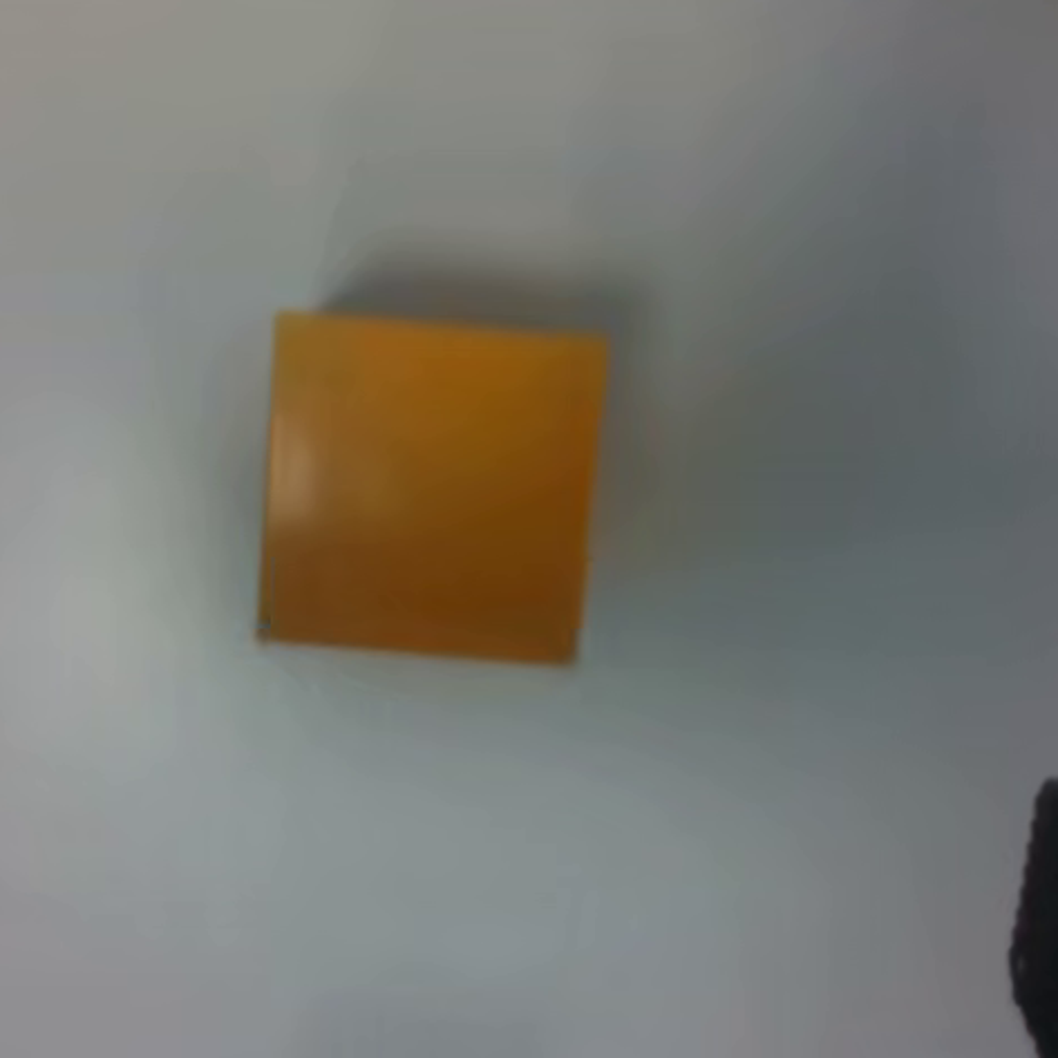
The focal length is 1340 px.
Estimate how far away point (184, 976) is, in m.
0.191
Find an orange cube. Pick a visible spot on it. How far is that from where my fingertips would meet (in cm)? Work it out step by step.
Where the fingertips would meet: pixel (461, 875), depth ≈ 12.0 cm
Orange cube: pixel (432, 484), depth ≈ 15.9 cm
Forward = object depth − fingertip depth = 15.9 − 12.0 = 3.9 cm
Right of the fingertips ≈ -0.2 cm
Down from the fingertips ≈ -3.6 cm
Total distance = √(forward² + right² + down²) = √(3.9² + (-0.2)² + (-3.6)²) = 5.3 cm
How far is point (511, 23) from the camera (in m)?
0.175
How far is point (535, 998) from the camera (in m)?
0.190
